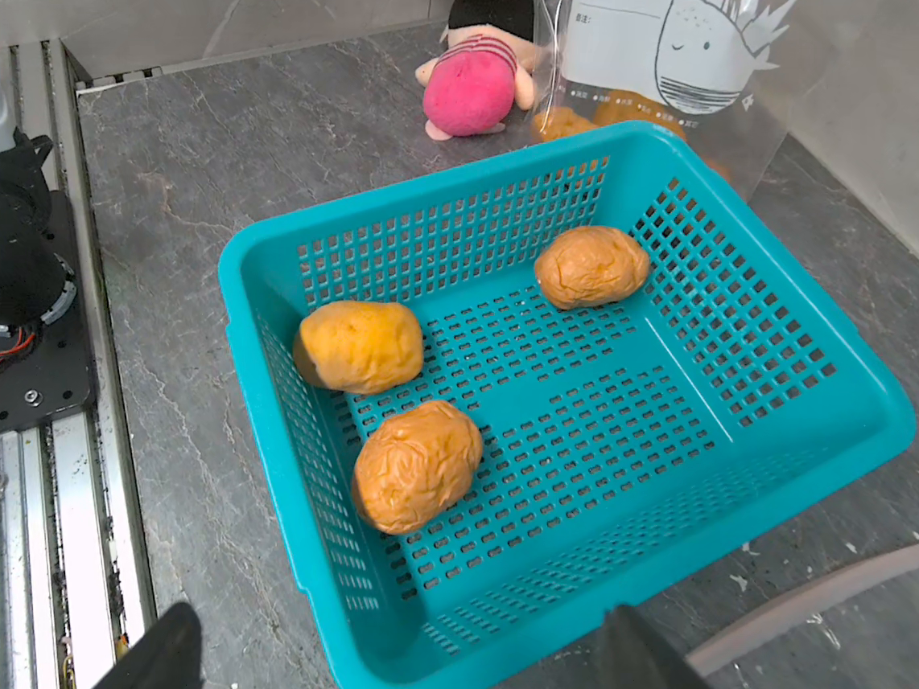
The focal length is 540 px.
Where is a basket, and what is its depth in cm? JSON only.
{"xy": [837, 418], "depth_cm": 33.1}
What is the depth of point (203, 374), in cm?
39.8
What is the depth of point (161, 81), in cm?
55.3
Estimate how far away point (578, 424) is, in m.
0.397
